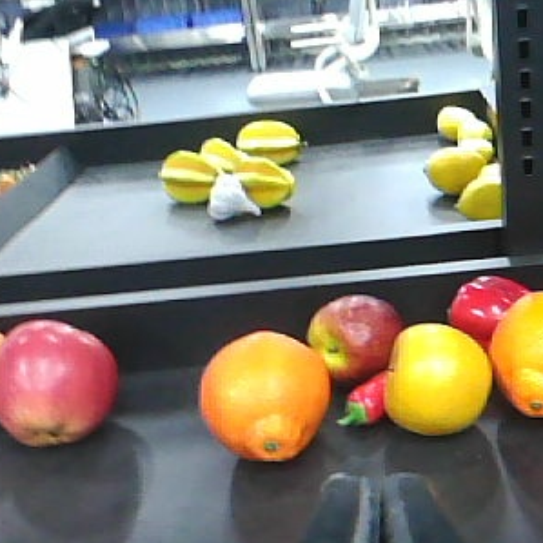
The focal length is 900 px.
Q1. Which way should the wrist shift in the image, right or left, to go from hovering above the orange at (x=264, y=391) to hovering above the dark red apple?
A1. Left

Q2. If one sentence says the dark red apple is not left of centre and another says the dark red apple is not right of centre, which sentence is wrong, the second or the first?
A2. The first

